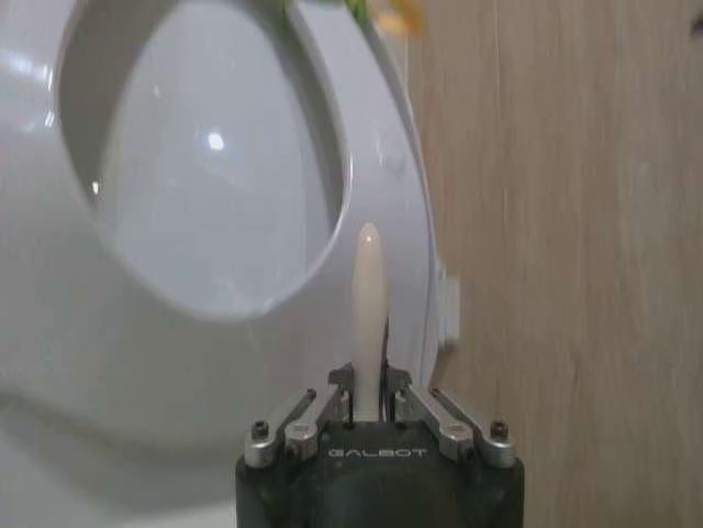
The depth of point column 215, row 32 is 36 centimetres.
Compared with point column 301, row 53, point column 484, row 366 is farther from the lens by 20 centimetres.
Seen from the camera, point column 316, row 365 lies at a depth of 29 centimetres.
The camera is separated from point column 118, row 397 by 23 centimetres.
